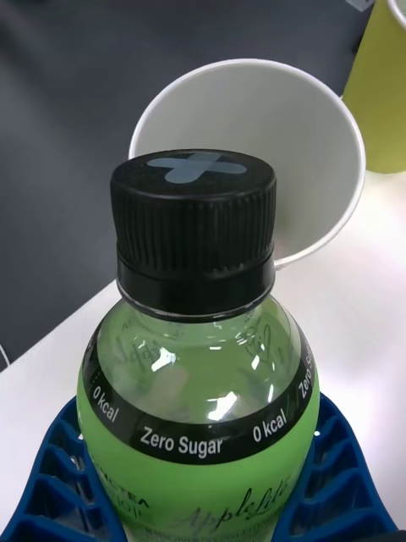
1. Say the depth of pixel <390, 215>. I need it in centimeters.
51.2 cm
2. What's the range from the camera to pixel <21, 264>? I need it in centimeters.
59.2 cm
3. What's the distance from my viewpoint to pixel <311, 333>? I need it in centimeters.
47.7 cm
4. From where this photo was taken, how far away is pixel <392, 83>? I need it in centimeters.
37.1 cm
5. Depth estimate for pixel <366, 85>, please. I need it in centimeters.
41.1 cm
